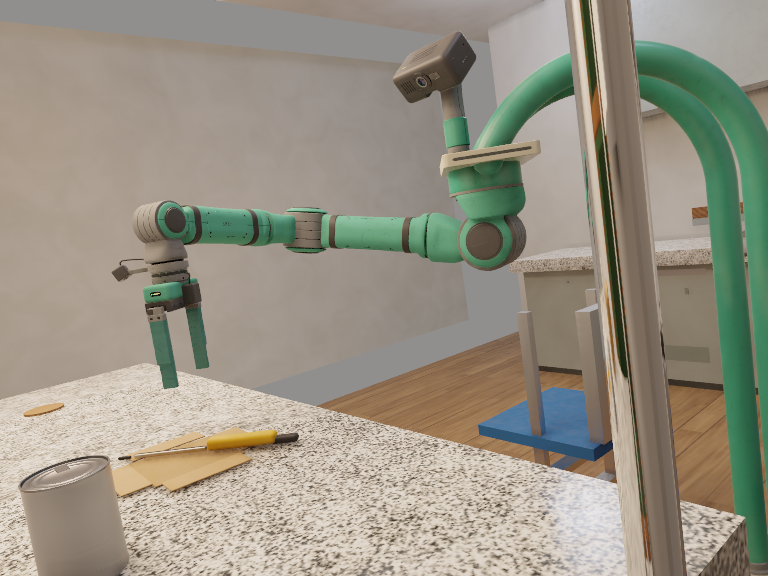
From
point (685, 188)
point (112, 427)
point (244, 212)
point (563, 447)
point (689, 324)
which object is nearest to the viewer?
point (244, 212)

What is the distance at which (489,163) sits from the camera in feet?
3.547

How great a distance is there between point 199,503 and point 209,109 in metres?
4.911

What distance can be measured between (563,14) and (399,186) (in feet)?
8.531

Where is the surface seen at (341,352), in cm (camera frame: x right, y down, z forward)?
(-45.2, 68.7, 605.9)

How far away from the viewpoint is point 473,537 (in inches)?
25.55

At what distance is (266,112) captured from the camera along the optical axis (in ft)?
18.161

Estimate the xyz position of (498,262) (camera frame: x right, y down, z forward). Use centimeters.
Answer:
(22.9, -5.1, 113.8)

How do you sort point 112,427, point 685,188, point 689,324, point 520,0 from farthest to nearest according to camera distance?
point 520,0, point 685,188, point 689,324, point 112,427

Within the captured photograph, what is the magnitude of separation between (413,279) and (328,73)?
8.110 feet

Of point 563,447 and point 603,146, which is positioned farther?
point 563,447

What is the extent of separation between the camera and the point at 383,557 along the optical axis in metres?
0.636

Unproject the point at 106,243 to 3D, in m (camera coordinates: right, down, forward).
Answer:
(-2.236, -0.359, 4.586)

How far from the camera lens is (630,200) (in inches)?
10.71

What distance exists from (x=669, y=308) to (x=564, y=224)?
1454 mm

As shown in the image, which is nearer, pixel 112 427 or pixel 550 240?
pixel 112 427

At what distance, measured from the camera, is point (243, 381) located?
5330mm

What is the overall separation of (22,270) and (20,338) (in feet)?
1.647

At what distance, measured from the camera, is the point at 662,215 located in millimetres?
4308

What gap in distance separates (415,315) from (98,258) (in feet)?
11.493

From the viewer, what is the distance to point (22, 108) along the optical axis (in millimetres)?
4230

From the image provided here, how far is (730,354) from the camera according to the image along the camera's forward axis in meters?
1.229

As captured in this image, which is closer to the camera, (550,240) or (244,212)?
(244,212)
